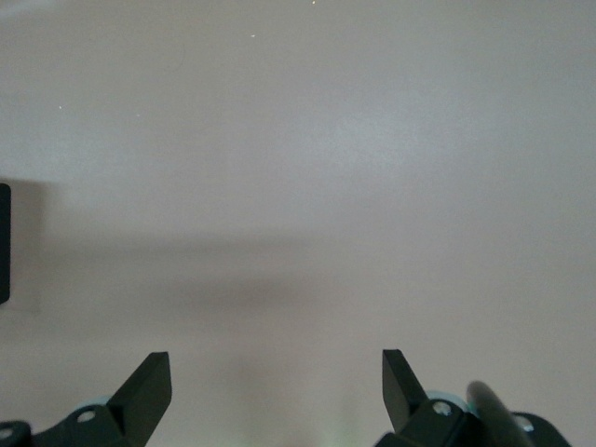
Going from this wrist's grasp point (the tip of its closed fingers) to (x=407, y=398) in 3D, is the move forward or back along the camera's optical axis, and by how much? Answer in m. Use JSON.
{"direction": "back", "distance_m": 0.049}

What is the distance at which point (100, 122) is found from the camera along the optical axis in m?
0.633

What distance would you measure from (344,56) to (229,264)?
0.410m

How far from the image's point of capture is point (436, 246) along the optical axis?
2.072 feet

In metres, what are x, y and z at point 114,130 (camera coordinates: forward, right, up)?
(0.634, -0.330, 0.167)

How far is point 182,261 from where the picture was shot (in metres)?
0.658

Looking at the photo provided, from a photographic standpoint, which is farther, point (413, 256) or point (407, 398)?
point (413, 256)

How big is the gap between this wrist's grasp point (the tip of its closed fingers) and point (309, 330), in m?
0.517

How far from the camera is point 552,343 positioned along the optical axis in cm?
64.3

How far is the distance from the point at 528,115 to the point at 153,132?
2.103 ft

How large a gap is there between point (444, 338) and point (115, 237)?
63.0 cm

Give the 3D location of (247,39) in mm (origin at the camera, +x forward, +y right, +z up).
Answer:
(604, -90, 312)

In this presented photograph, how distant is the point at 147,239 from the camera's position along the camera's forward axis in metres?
0.656

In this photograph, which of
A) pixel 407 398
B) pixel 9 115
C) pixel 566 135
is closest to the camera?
pixel 407 398

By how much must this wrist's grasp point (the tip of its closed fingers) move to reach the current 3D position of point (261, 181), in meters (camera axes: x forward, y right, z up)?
(0.468, -0.058, 0.136)

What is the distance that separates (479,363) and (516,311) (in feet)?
0.382

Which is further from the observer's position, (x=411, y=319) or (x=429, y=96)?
(x=411, y=319)

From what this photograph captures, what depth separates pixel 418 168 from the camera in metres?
0.616

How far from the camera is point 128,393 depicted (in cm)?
11.8

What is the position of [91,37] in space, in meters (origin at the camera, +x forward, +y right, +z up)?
(0.616, -0.360, 0.323)

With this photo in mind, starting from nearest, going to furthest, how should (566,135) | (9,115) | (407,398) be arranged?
(407,398) → (566,135) → (9,115)

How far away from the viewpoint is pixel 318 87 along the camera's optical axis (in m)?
0.608

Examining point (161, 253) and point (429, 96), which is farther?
point (161, 253)

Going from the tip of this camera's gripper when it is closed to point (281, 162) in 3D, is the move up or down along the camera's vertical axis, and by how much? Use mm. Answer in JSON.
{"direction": "up", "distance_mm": 168}

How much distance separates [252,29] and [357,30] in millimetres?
174

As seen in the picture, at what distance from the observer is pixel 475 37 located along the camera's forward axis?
0.585 meters

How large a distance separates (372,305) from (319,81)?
402 mm
